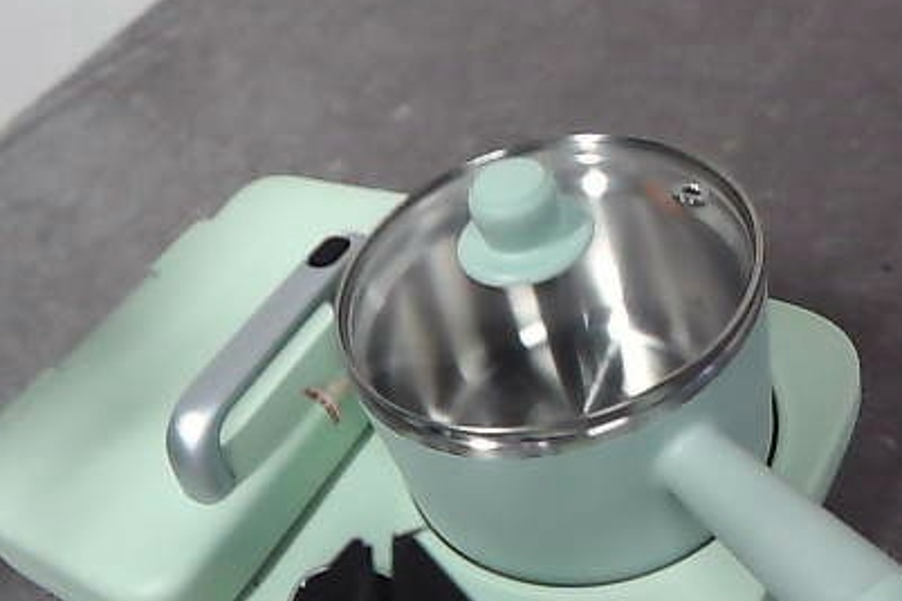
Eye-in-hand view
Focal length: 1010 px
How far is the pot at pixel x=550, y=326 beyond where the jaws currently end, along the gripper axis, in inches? Around 8.7 in forward.
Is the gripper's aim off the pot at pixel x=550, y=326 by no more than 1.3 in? No
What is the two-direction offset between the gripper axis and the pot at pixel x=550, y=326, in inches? Shift 2.4 in right and 2.1 in down.
